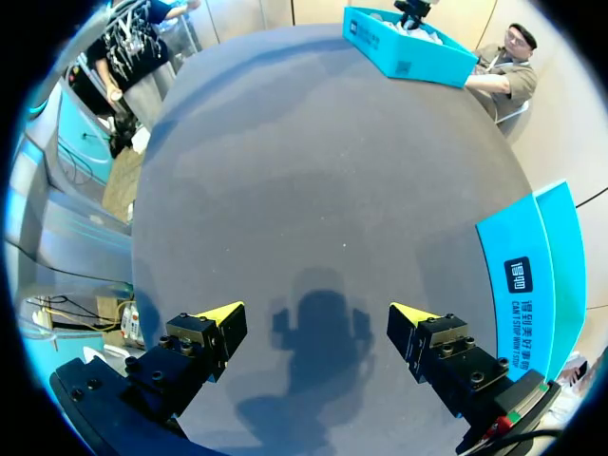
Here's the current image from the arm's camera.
Query: Where along the depth axis is point (186, 180), counting from the camera?
a) 30.2 centimetres
b) 62.7 centimetres
Result: a) 30.2 centimetres
Query: Between point (266, 394) and point (465, 270), which is further from where the shot was taken?
a) point (465, 270)
b) point (266, 394)
Result: a) point (465, 270)
Query: Along the viewing direction, how far away is point (211, 80)?
a) 67.2 centimetres
b) 39.2 centimetres
Result: b) 39.2 centimetres
